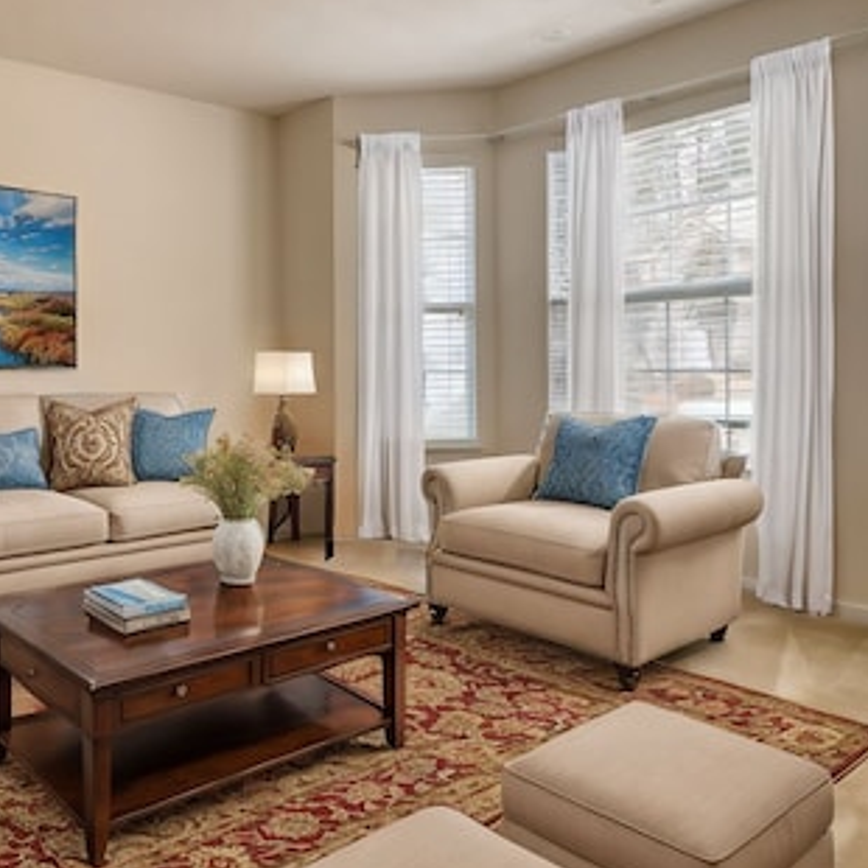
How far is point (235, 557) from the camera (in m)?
2.80
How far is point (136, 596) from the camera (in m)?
2.47
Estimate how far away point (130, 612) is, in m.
2.42
